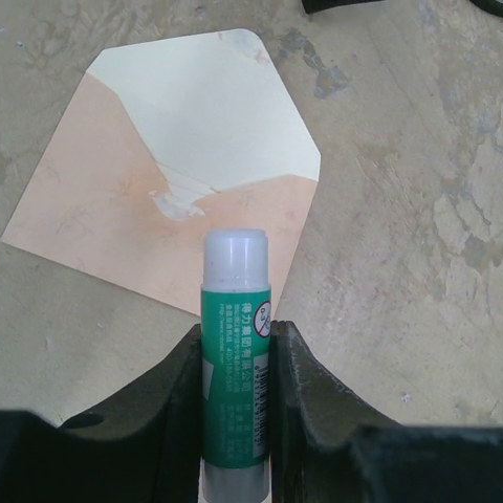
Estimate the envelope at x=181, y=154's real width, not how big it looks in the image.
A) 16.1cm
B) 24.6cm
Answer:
A
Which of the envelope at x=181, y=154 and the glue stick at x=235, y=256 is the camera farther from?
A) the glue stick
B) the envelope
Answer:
B
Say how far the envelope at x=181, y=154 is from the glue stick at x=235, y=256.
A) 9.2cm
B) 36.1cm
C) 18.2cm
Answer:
C
